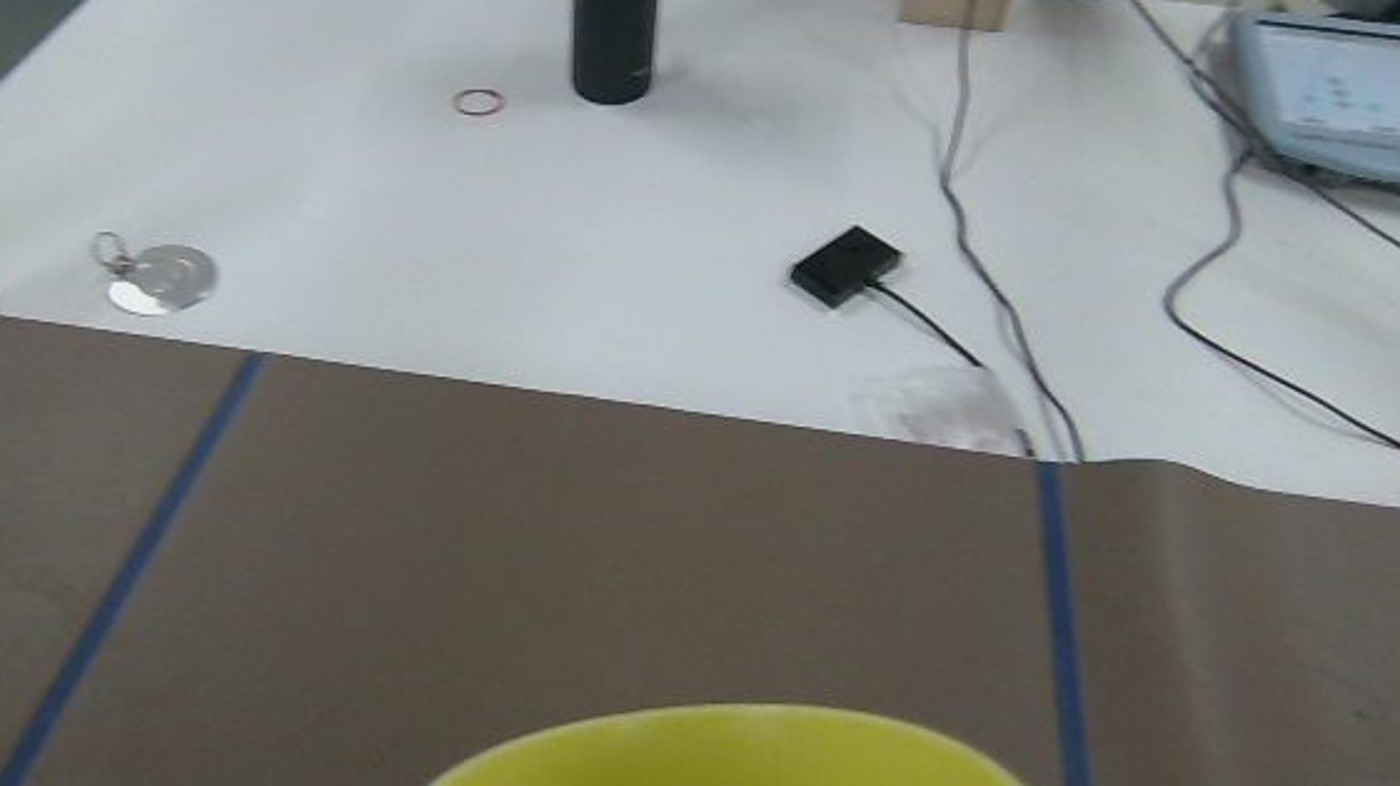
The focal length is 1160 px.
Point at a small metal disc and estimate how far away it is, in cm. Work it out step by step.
Position in the image: (165, 280)
Edge pixels: (108, 293), (214, 267)
Size in the image = √((214 - 108)² + (293 - 267)²) = 109 px
Real size ≈ 6.1 cm
Distance from the camera = focal length · real size / size in the image = 1160 · 6.1 / 109 = 64.9 cm
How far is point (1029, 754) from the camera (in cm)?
44.8
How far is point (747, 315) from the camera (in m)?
0.667
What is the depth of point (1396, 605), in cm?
48.8
